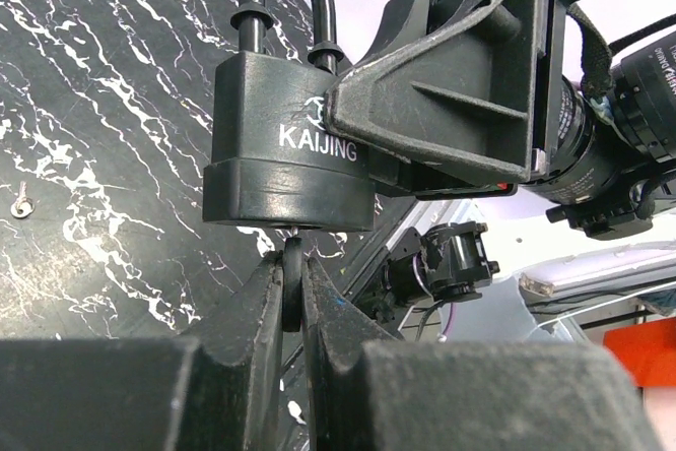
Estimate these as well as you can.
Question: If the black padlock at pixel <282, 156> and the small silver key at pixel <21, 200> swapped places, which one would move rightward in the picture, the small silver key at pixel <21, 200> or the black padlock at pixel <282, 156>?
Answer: the small silver key

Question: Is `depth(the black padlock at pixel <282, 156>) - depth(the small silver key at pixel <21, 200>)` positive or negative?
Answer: negative

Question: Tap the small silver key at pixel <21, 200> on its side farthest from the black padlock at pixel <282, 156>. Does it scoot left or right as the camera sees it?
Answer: right

